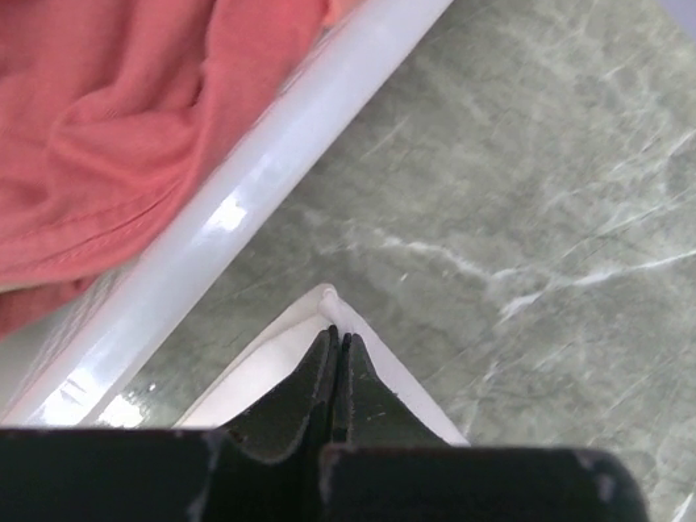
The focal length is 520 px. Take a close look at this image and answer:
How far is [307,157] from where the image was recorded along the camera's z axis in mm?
111

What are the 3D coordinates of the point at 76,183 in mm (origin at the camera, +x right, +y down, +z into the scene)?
(-66, -19, 128)

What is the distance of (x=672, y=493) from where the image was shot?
0.247 meters

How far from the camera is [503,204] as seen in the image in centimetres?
23.0

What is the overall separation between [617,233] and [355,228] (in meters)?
0.126

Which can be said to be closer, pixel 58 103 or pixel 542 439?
pixel 58 103

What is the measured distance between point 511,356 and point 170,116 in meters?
0.175

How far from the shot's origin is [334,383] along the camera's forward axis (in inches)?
4.22

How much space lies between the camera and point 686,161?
0.803ft

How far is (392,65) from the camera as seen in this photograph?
11.4 centimetres

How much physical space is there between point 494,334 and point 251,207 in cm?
15.6

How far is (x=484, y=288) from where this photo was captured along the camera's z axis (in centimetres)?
22.9

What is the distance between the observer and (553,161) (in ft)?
0.767

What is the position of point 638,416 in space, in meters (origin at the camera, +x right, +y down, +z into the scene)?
(0.142, 0.076, 0.243)

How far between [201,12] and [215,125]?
2.8cm

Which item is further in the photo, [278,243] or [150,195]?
[278,243]

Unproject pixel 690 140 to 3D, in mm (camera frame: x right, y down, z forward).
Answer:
(166, -59, 245)

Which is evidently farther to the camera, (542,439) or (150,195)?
(542,439)

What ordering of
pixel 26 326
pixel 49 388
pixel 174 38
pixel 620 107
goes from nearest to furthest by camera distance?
1. pixel 49 388
2. pixel 174 38
3. pixel 26 326
4. pixel 620 107

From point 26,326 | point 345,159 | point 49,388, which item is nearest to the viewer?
point 49,388

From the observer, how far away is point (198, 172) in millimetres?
119

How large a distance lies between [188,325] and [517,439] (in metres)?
0.156

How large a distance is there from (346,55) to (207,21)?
0.126 feet
